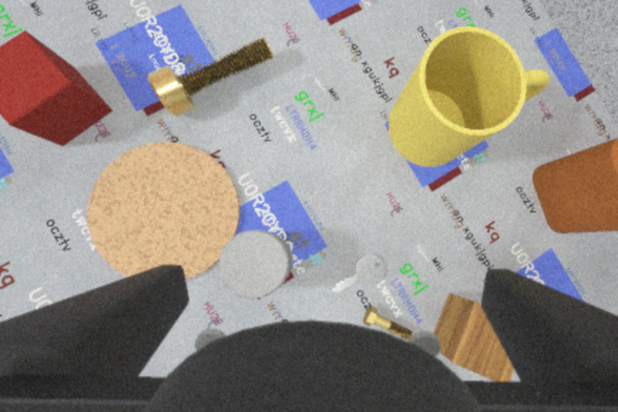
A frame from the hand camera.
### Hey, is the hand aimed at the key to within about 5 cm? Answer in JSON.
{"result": false}

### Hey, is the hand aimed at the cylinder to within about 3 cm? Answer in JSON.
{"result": false}

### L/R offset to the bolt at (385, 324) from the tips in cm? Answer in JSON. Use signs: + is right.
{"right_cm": 2.9}

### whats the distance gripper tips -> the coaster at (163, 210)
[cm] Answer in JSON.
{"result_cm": 18.0}

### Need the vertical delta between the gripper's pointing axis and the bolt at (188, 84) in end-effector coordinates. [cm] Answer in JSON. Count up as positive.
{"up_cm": 6.6}

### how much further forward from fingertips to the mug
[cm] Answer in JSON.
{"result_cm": 17.5}

